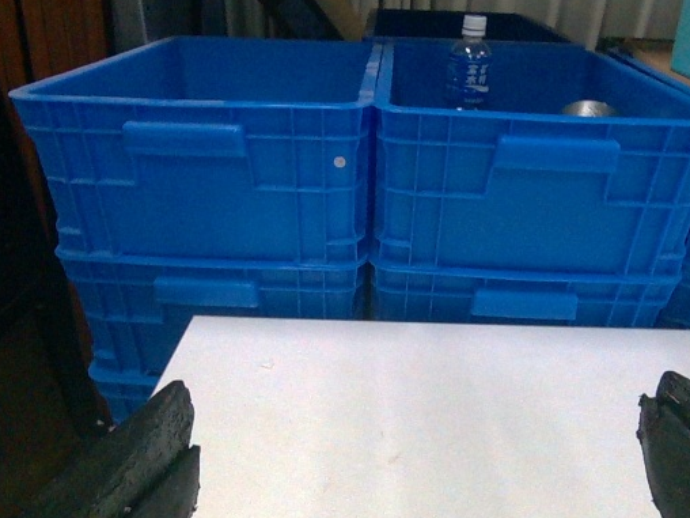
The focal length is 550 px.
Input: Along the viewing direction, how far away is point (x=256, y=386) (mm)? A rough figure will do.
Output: 474
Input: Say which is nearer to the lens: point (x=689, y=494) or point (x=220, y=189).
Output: point (x=689, y=494)
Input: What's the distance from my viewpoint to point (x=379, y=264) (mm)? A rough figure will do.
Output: 546
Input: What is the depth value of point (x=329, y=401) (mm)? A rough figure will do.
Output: 458
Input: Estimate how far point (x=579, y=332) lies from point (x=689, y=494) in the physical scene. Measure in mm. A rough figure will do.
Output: 483
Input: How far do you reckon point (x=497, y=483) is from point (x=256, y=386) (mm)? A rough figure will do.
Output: 213
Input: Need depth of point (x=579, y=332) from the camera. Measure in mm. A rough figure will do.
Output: 535
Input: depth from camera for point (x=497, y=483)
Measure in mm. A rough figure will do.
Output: 382
